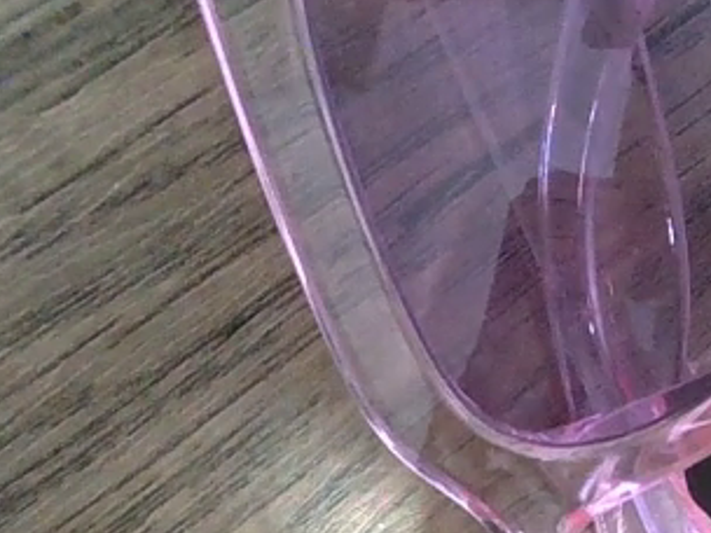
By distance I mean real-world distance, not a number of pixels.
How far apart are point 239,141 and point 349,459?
0.110 ft

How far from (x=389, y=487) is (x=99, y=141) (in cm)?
4.4

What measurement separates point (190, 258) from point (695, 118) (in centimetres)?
5.8

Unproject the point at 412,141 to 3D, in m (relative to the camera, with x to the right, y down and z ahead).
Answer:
(0.006, -0.012, 0.094)

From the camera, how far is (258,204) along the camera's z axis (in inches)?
3.55

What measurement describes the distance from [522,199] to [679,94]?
0.023m

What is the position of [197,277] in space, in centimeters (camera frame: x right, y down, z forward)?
(-1.4, 0.1, 8.9)

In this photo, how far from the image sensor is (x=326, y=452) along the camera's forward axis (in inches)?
3.75

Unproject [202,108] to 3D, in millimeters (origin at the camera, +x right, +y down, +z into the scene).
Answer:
(-13, -14, 88)

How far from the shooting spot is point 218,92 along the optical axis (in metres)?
0.088

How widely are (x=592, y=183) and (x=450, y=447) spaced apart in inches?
1.29

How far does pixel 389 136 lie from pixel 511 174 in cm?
1.4

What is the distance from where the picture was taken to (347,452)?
96 millimetres

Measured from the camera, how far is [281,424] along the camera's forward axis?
0.093 m

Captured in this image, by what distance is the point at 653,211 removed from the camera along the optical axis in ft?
0.337

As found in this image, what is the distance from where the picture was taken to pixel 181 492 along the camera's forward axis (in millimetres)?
91

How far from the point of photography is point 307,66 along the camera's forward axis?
9.0 centimetres

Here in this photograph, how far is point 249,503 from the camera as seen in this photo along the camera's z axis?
0.093 m
